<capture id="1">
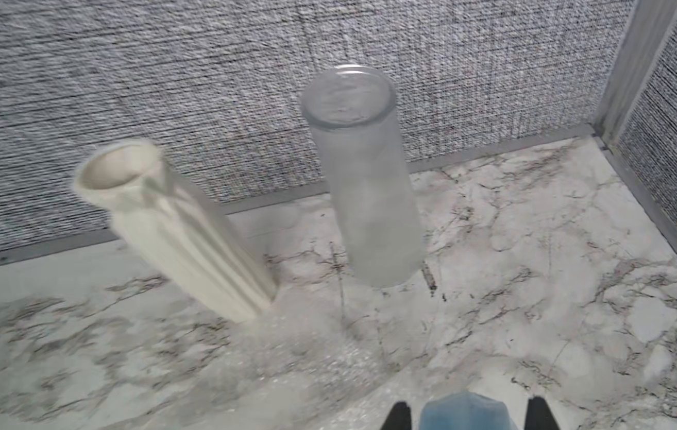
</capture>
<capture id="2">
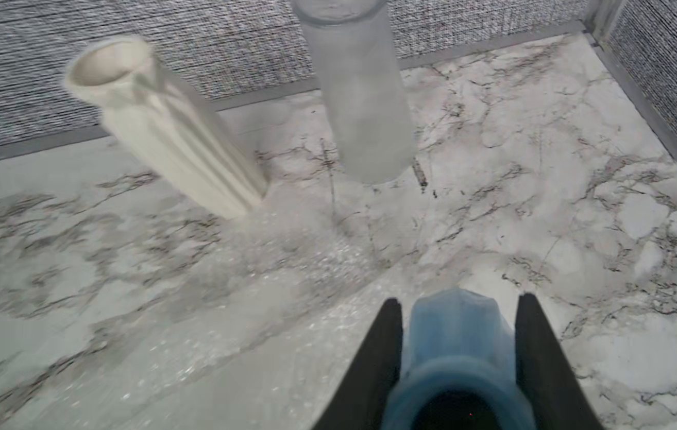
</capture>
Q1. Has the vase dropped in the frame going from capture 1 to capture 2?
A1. no

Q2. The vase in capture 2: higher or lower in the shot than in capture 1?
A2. higher

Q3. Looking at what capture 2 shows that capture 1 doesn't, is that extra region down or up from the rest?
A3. down

